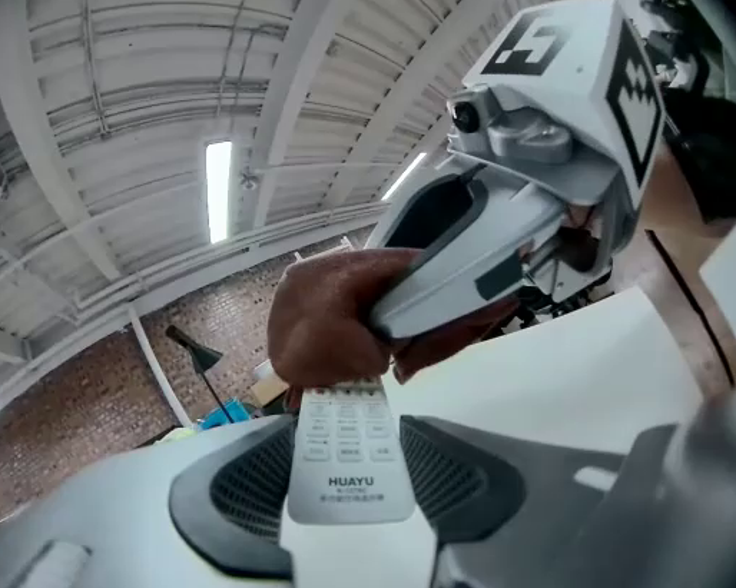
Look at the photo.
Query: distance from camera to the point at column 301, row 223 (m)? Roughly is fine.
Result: That's 3.4 metres.
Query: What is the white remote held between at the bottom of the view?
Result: Two dark, ribbed gripper fingers
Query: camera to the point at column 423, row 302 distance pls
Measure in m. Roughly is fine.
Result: Its depth is about 0.1 metres.
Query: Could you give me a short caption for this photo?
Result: A wide-angle gripper view of a remote being held in a room with a white beamed ceiling.
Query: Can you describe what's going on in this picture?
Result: A gripper at the bottom of the view holds one end of an object while a brown hand-like shape and a second, grey and white gripper device meet at its other end. Behind them are a pale table surface, a brick wall with a dark lamp near it, and a white ceiling with beams and bright light fixtures.
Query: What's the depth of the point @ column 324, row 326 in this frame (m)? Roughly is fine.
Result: About 0.1 metres.
